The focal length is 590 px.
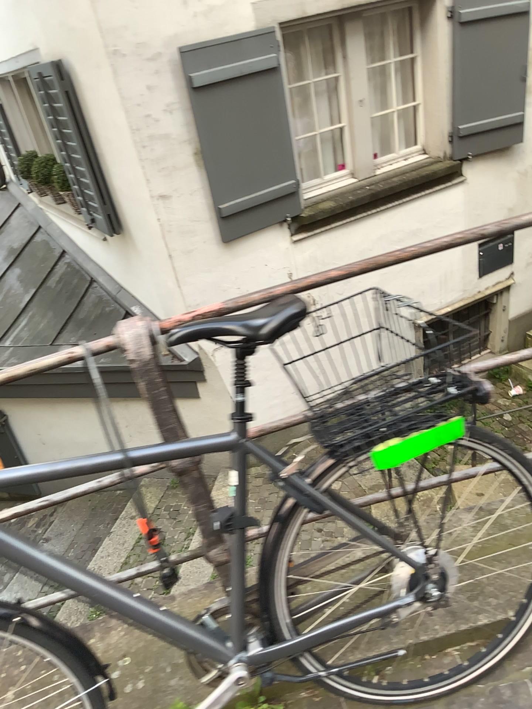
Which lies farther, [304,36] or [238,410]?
[304,36]

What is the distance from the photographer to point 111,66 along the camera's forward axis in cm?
339

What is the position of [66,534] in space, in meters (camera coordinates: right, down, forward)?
(-1.63, 1.48, 4.79)

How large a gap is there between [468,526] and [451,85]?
147 inches

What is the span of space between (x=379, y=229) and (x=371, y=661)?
143 inches

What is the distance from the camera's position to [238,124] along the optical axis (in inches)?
148

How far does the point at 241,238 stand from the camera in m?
4.09

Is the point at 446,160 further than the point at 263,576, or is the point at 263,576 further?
the point at 446,160

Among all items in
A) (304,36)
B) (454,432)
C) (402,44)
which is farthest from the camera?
(402,44)

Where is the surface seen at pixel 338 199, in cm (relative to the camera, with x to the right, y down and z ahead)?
(53, -115, 445)

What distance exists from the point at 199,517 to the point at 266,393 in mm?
3251

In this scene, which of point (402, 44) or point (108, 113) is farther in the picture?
point (402, 44)

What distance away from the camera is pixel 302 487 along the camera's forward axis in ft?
3.95

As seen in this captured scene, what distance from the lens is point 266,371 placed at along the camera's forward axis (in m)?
4.68

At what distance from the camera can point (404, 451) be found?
1.05m

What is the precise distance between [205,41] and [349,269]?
9.68 feet

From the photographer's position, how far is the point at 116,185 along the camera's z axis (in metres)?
4.19

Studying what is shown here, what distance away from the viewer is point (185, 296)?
169 inches

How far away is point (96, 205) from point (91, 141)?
509mm

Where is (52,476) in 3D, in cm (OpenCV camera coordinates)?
(-42, 25, 117)

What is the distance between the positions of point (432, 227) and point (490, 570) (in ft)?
11.4

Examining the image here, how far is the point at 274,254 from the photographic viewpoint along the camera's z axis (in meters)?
4.26

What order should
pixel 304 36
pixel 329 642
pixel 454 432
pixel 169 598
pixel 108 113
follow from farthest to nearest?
pixel 304 36 > pixel 108 113 > pixel 169 598 > pixel 329 642 > pixel 454 432
